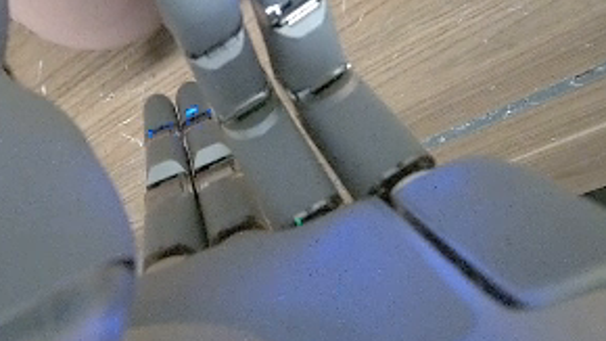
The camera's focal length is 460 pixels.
Prompt: camera distance: the spot at pixel x=418, y=134 less than the spot at pixel x=550, y=153? Answer in JSON.
Response: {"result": true}

Prompt: Is the camera closer to the spot at pixel x=429, y=126 than to the spot at pixel x=435, y=26? Answer in JSON.
Response: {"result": false}

Prompt: distance from camera to the spot at pixel x=598, y=32? Report lengths in mm. Answer in JSON.
Response: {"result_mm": 324}

